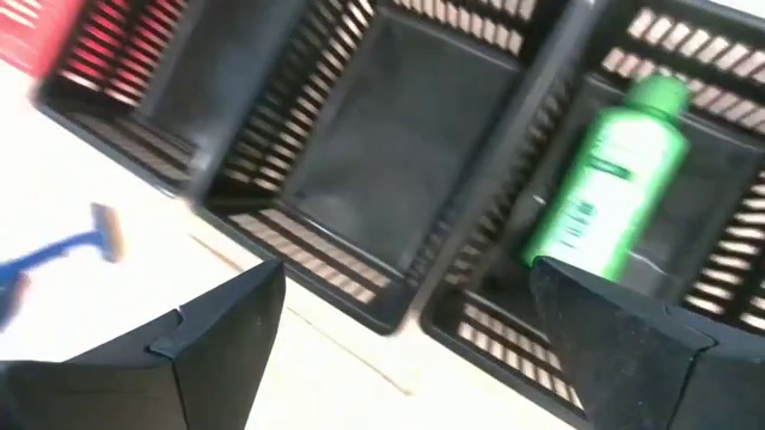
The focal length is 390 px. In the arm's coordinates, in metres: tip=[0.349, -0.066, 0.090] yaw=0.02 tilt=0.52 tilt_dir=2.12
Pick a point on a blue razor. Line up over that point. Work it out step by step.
Blue razor: at (79, 239)
Where the gripper would land: (442, 271)
Gap right in the image ≈ -0.248 m
Gap up in the image ≈ 0.015 m
Image right, in the arm's axes = (cos(yaw), sin(yaw)) = (cos(0.02), sin(0.02)) = (1.000, 0.020)
Image up, in the arm's axes = (-sin(yaw), cos(yaw)) = (-0.020, 1.000)
Move = gap right · image right + gap up · image up = -0.248 · (1.000, 0.020) + 0.015 · (-0.020, 1.000) = (-0.248, 0.010) m
Goal = tip + move = (0.349, -0.066) + (-0.248, 0.010) = (0.101, -0.056) m
Length of the move = √((-0.248)² + 0.010²) = 0.248 m
Already lined up (within 0.02 m)? 0.248 ≥ 0.02, so no
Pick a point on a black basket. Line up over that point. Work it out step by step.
Black basket: at (705, 298)
Where the gripper would land: (442, 271)
Gap right in the image ≈ 0.110 m
Gap up in the image ≈ -0.012 m
Image right, in the arm's axes = (cos(yaw), sin(yaw)) = (cos(0.02), sin(0.02)) = (1.000, 0.020)
Image up, in the arm's axes = (-sin(yaw), cos(yaw)) = (-0.020, 1.000)
Move = gap right · image right + gap up · image up = 0.110 · (1.000, 0.020) + (-0.012) · (-0.020, 1.000) = (0.110, -0.010) m
Goal = tip + move = (0.349, -0.066) + (0.110, -0.010) = (0.459, -0.076) m
Length of the move = √(0.110² + (-0.010)²) = 0.110 m
Already lined up (within 0.02 m)? 0.110 ≥ 0.02, so no
